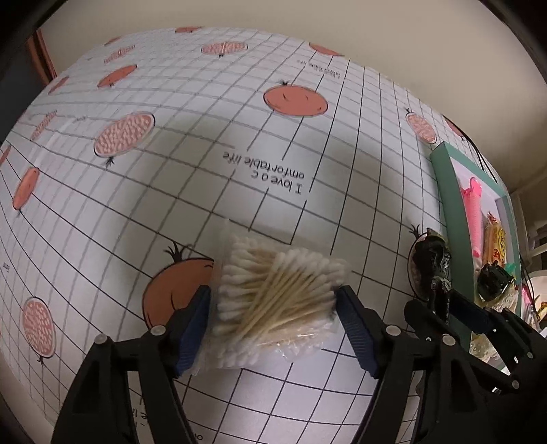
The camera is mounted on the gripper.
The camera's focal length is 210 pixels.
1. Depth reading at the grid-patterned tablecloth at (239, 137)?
That's 16.4 centimeters.
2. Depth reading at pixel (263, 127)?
That's 17.1 centimeters.
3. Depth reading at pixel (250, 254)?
That's 12.2 centimeters.
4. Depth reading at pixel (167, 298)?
That's 11.9 centimeters.
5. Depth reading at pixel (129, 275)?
That's 11.9 centimeters.
